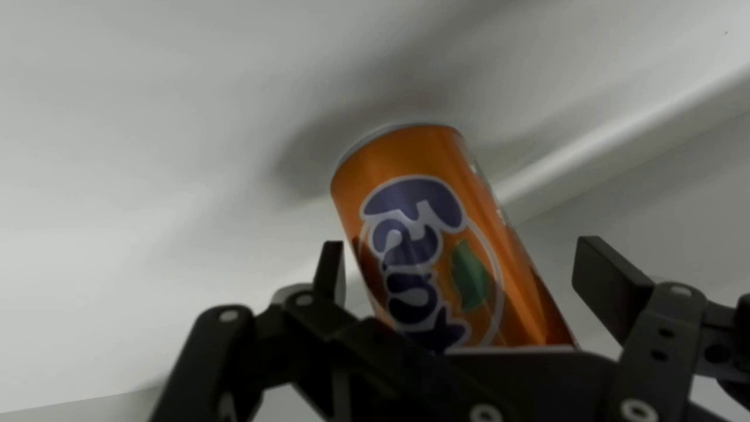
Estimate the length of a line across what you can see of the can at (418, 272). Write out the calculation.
Real span: about 5.5 cm
Opposite edges: (370, 300), (508, 223)
Apparent span = sqrt((508 - 370)^2 + (300 - 223)^2) = 158 px
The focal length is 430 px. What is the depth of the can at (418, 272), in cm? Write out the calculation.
Distance = focal length * real span / apparent span = 430 * 5.5 / 158 = 15.0 cm
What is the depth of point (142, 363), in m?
0.308
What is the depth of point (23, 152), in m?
0.105
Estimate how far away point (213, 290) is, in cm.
23.0
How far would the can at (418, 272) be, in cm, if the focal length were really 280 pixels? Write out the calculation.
Distance = focal length * real span / apparent span = 280 * 5.5 / 158 = 9.7 cm
